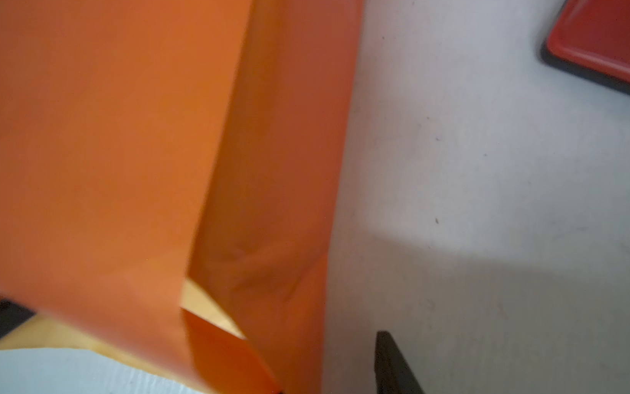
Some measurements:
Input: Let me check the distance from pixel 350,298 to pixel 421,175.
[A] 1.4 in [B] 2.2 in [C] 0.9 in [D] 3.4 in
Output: [B]
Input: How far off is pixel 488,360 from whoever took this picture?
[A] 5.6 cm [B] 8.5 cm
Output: [B]
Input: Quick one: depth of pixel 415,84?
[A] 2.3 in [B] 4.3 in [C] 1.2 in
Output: [B]
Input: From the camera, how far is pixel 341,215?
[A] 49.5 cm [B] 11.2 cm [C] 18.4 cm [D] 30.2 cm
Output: [B]
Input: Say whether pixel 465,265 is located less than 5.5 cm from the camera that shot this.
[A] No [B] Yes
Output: [A]
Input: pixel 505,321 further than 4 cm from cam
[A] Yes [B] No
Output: [A]
